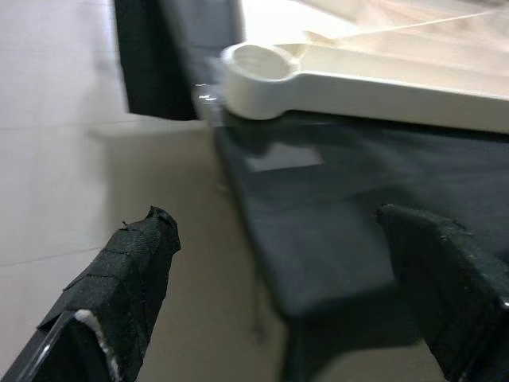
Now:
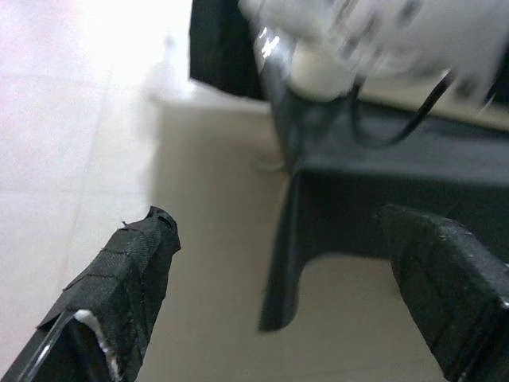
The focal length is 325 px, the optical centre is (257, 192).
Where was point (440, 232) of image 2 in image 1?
on the gripper
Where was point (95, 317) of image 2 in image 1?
on the gripper
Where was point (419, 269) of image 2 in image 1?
on the gripper
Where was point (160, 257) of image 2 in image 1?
on the gripper
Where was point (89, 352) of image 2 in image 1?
on the gripper
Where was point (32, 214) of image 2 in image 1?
out of view
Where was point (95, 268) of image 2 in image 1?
on the gripper
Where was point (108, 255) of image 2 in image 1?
on the gripper
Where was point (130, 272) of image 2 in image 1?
on the gripper
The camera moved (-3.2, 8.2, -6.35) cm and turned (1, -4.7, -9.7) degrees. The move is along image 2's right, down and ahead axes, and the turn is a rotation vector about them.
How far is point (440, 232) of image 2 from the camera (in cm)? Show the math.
In image 1: it moves with the camera, so can't triangulate
Depth ≈ 7.7 cm
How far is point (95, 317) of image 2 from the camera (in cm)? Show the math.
In image 1: it moves with the camera, so can't triangulate
Depth ≈ 5.9 cm
